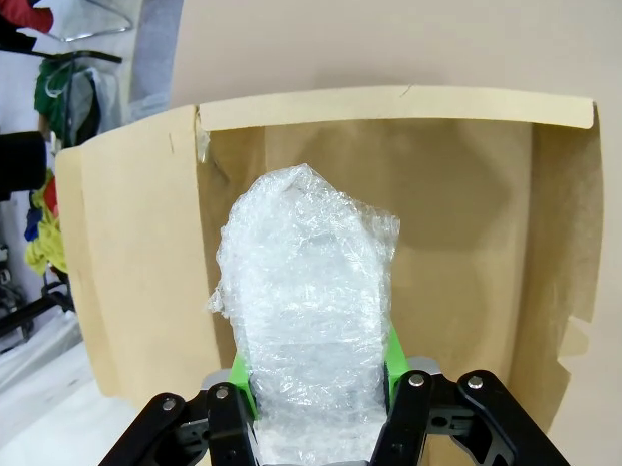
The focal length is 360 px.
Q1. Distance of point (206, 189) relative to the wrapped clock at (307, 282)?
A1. I'd say 9.2cm.

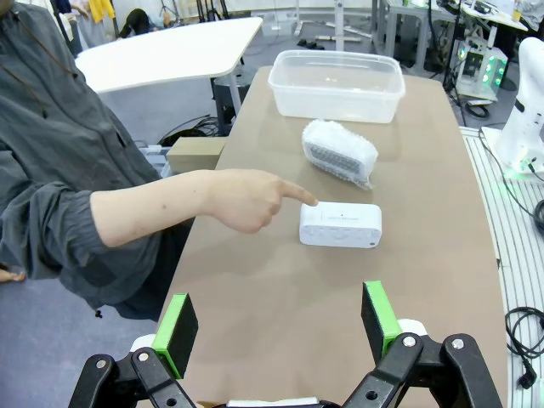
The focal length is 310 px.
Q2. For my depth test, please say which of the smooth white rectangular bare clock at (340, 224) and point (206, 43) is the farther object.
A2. Point (206, 43) is more distant.

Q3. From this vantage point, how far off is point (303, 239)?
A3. Depth: 52.7cm.

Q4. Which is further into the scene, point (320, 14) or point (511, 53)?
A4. That's point (320, 14).

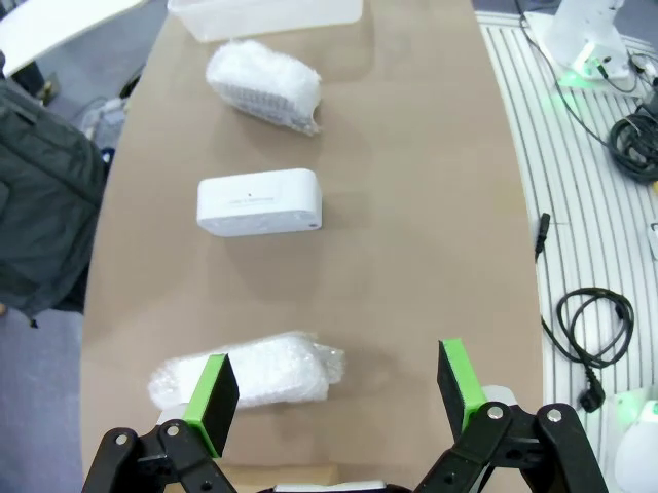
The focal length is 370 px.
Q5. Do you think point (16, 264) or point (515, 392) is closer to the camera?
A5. Point (515, 392) is nearer the lens.

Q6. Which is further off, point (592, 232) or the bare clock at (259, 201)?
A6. Farther: point (592, 232)

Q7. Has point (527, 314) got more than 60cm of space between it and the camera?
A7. no

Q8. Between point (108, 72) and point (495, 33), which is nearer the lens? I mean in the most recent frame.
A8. Point (495, 33), I think.

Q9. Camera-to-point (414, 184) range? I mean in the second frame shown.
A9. 60.5cm, roughly.

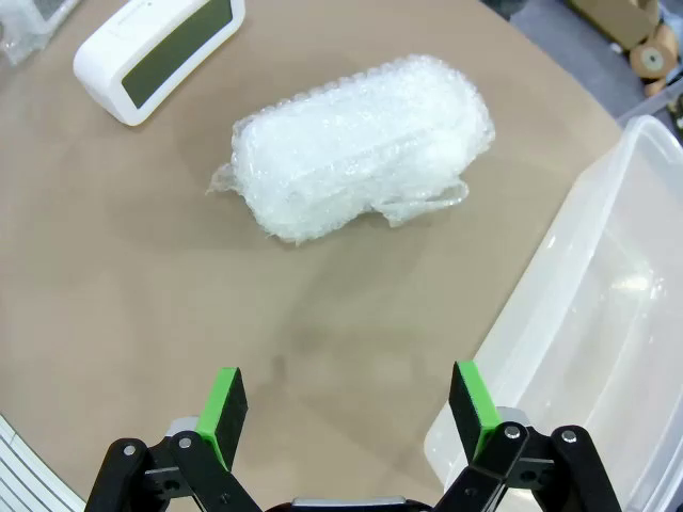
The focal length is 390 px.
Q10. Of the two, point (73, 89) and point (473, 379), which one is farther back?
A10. Point (73, 89) sits farther back.

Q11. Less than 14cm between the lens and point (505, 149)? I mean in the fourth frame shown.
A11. no

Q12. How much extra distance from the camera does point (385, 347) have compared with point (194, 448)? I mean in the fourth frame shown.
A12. That's about 18.1cm.

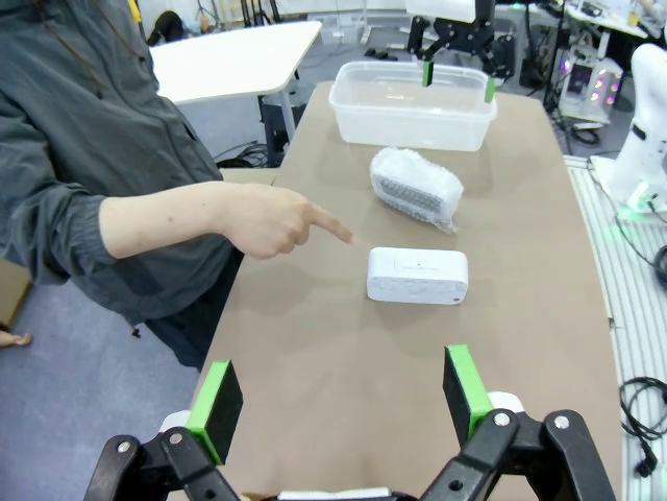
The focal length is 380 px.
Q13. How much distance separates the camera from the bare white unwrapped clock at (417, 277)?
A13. Estimated at 47.9cm.

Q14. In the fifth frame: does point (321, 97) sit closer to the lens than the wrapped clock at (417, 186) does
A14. no

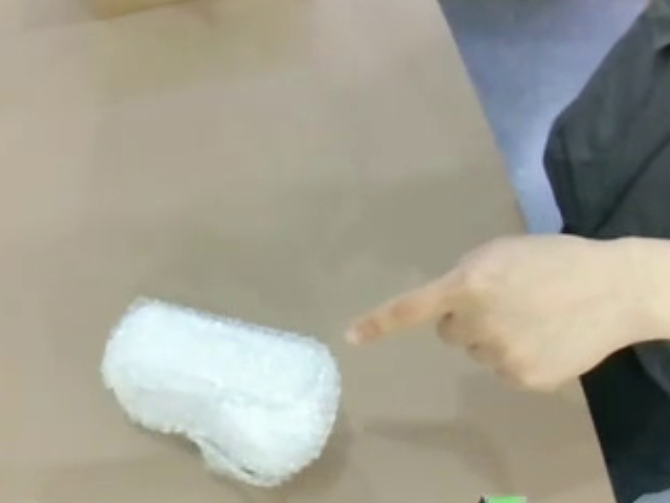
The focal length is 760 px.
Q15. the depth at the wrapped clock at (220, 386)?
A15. Somewhere near 46.1cm.

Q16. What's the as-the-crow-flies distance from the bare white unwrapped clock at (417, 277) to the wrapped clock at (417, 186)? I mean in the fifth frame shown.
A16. About 16.5cm.

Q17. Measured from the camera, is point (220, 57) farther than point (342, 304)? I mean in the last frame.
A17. yes

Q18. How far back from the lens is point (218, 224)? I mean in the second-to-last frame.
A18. The camera is 39.0cm from point (218, 224).

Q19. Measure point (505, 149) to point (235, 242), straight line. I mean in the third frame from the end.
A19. Close to 23.5cm.

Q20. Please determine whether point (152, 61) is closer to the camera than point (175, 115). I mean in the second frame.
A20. yes

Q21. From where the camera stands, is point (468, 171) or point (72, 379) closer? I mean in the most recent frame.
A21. That would be point (72, 379).

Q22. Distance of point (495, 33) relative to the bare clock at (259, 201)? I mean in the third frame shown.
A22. Roughly 66.9cm.

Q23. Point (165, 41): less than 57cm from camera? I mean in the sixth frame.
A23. no

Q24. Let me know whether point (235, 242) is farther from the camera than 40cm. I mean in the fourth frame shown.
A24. no

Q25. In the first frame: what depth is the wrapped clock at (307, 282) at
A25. 10.6cm from the camera.

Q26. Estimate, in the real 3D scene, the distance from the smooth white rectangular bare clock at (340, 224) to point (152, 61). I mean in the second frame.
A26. ~106.9cm

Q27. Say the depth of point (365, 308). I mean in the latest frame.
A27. 59.4cm or so.

